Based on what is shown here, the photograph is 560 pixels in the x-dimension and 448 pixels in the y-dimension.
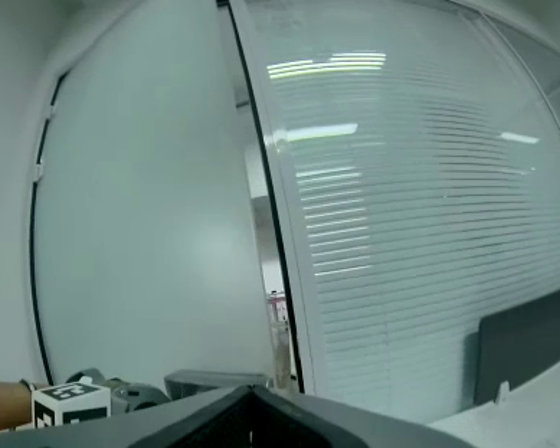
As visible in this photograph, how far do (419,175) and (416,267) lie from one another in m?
0.228

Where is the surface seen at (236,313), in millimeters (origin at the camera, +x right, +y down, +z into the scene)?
(-97, 201, 456)

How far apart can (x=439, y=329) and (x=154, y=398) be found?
2.007 feet

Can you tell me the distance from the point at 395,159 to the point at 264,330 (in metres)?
0.521

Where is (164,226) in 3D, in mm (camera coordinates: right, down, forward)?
(-288, -2, 509)

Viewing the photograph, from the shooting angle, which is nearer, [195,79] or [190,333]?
[190,333]

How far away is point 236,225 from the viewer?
50.4 cm

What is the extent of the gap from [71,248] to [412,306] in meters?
0.976

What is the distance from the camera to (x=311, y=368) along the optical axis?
15.55 inches

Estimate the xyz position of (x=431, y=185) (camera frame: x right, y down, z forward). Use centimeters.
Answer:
(37.8, -11.2, 51.4)

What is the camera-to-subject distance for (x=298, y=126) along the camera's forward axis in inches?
21.58

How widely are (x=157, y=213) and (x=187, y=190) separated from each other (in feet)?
0.328

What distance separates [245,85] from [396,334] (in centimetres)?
76.0

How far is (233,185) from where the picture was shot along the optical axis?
0.529 m

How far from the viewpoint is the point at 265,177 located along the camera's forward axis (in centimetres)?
51.9

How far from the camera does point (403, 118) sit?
1.832 feet

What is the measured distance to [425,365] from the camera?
0.409m

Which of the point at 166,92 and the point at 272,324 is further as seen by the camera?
the point at 166,92

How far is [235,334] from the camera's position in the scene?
444 mm

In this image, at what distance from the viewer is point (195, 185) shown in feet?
1.747
